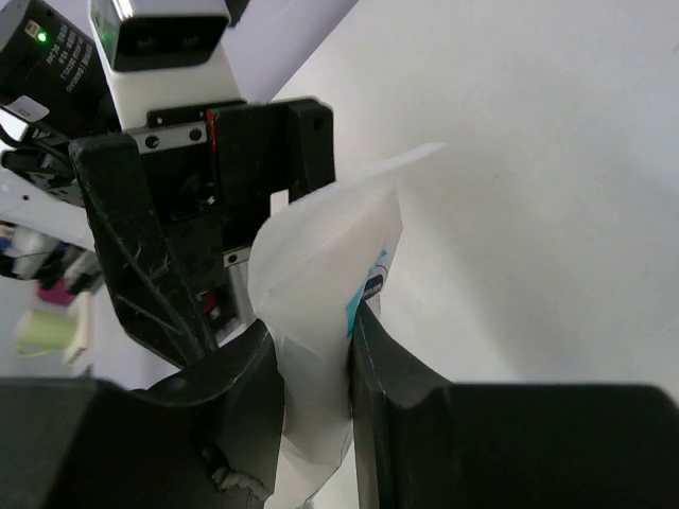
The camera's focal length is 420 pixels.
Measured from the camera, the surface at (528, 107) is 433 mm away.
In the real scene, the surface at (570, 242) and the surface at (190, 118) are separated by 322 mm, point to point.
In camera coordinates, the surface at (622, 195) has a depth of 346 mm.
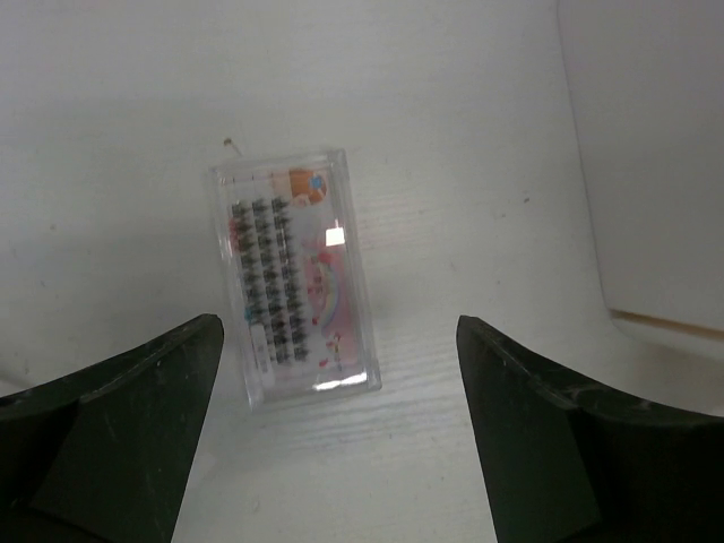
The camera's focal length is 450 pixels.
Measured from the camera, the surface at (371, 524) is 231 mm away.
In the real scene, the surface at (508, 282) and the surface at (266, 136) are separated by 143 mm, point to point.
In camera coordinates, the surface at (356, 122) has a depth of 216 mm.
